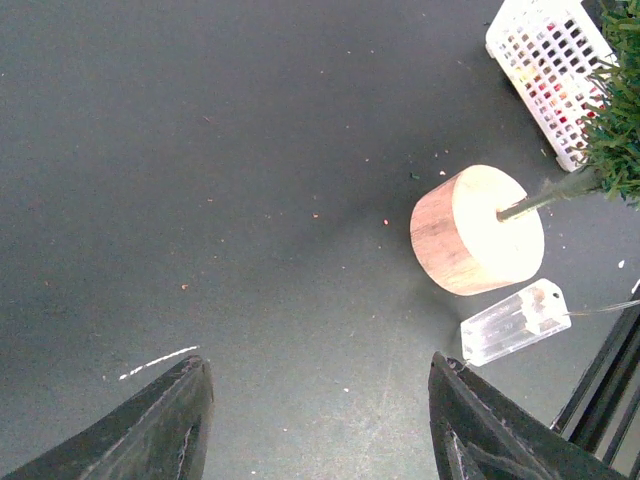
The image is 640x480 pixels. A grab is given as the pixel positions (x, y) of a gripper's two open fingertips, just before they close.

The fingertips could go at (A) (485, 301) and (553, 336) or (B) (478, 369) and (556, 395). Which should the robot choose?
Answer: A

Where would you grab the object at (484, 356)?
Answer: [[484, 305], [554, 340]]

